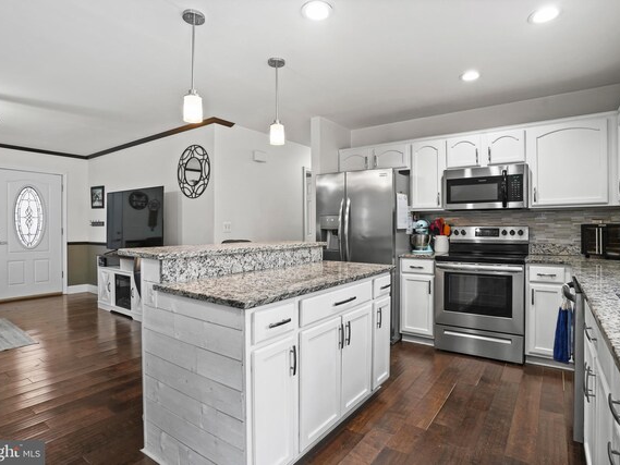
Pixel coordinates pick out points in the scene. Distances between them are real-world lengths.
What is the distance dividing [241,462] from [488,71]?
318cm

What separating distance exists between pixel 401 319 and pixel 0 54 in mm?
3975

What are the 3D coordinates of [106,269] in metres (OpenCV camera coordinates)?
(-2.83, 0.51, 5.20)

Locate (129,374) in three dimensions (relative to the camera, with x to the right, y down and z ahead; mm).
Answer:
(-1441, 1130, 2981)

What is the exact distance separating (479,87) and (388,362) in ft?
8.30

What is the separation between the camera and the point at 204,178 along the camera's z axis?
14.7 feet

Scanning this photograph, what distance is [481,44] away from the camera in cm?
251

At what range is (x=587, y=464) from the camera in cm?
162

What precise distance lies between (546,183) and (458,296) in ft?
4.20

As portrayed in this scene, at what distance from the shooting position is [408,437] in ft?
6.84

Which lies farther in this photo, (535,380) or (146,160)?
(146,160)

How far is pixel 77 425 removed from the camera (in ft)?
7.33

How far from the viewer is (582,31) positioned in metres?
2.32

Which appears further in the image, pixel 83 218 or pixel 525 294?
pixel 83 218

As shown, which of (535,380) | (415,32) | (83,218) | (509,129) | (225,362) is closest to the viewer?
(225,362)

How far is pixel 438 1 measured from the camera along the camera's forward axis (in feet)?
6.70

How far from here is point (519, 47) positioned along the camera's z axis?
2.55 m

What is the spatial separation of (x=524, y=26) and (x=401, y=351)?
2.75m

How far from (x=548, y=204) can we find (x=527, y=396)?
66.3 inches

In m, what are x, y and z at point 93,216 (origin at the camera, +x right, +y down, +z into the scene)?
(-3.85, -0.29, 6.65)

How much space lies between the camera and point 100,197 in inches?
253

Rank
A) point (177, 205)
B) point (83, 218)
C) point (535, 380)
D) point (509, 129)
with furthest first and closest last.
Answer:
1. point (83, 218)
2. point (177, 205)
3. point (509, 129)
4. point (535, 380)

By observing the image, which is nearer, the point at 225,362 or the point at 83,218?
the point at 225,362
